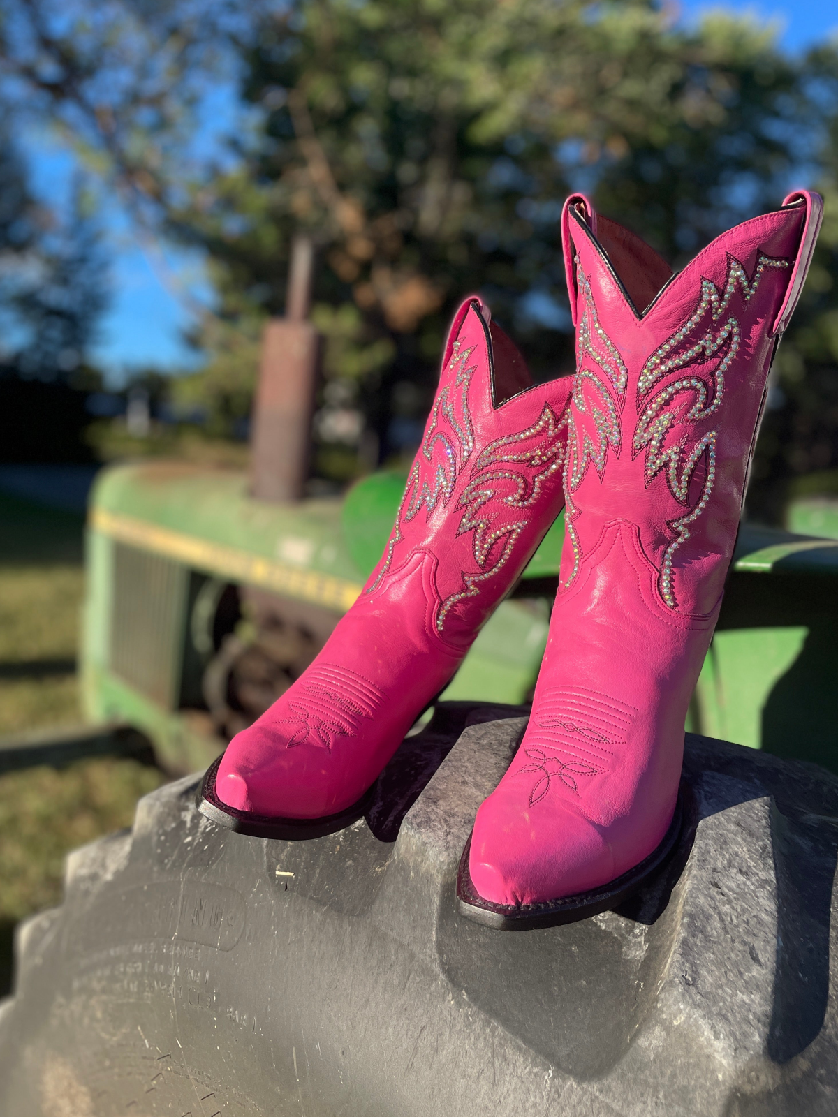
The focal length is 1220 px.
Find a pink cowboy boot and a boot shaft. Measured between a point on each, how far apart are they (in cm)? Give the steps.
Pink cowboy boot: at (637, 556), depth ~ 65.9 cm
Boot shaft: at (674, 387), depth ~ 65.0 cm
Offset in the image plane ~ 9.1 cm
Depth offset = 65.9 - 65.0 = 0.9 cm
Distance = sqrt(offset in the image plane**2 + depth offset**2) = sqrt(9.1**2 + 0.9**2) = 9.1 cm
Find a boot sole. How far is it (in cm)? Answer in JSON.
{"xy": [562, 904], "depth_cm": 56.9}
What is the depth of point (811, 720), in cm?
87.0
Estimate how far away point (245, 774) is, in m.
0.614
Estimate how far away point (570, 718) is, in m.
0.634
